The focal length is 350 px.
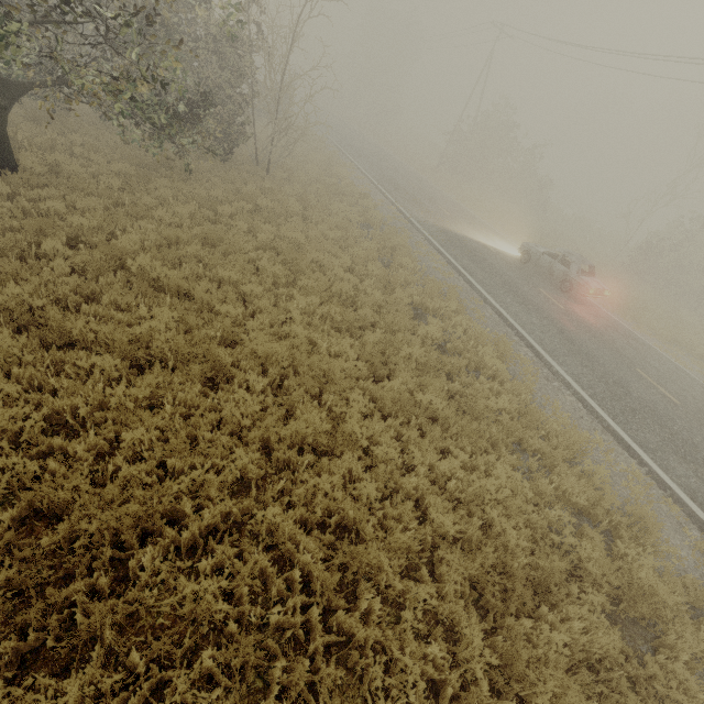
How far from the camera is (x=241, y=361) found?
6.33 metres

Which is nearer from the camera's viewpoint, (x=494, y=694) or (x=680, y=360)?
(x=494, y=694)

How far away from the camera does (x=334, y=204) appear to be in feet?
50.3

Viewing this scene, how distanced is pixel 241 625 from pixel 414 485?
2.90 meters

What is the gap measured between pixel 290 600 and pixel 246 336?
5021mm

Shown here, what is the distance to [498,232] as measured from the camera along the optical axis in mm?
22062

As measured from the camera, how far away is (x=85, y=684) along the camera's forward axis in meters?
2.94

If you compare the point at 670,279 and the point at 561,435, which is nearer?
the point at 561,435

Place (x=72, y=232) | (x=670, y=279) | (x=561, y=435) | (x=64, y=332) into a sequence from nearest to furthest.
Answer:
(x=64, y=332)
(x=561, y=435)
(x=72, y=232)
(x=670, y=279)

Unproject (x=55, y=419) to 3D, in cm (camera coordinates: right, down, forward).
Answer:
(-405, 92, 481)

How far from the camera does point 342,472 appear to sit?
5188mm

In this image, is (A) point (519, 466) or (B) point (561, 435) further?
(B) point (561, 435)

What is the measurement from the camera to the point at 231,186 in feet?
44.2

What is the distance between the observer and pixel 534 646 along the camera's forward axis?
4.38m

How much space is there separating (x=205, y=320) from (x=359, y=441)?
3.98m

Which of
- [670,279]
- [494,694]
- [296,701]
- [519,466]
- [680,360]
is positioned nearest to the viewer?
[296,701]

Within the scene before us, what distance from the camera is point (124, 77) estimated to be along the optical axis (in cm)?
650

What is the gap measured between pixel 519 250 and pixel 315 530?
17.2 m

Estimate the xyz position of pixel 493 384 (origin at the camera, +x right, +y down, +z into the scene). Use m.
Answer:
(3.24, 0.74, 8.08)

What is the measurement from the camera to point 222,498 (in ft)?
15.2

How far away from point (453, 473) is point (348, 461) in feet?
6.30

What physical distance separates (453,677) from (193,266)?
880cm
